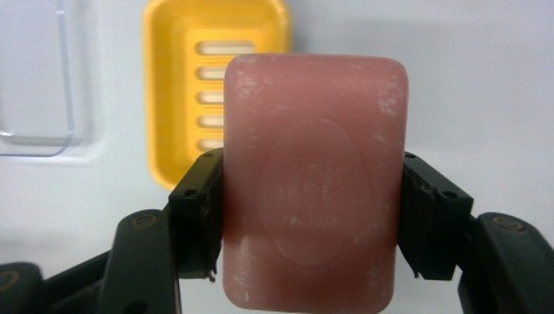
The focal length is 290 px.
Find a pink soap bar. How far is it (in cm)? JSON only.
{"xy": [316, 106], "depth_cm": 6.9}
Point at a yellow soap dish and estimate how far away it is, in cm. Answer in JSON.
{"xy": [200, 32], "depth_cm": 19.8}
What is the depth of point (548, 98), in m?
0.197
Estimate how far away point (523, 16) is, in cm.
19.0
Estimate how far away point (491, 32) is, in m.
0.193
